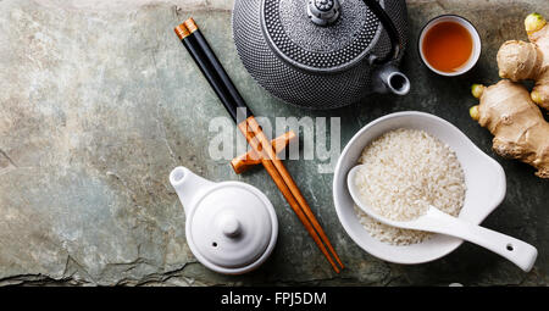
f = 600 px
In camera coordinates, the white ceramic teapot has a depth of 42 centimetres.
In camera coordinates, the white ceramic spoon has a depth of 43 centimetres.
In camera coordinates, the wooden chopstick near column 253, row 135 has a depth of 48 centimetres.
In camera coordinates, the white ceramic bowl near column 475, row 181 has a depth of 46 centimetres.
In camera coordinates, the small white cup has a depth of 47 centimetres.
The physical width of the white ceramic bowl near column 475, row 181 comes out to 11 centimetres.
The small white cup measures 5 centimetres across.
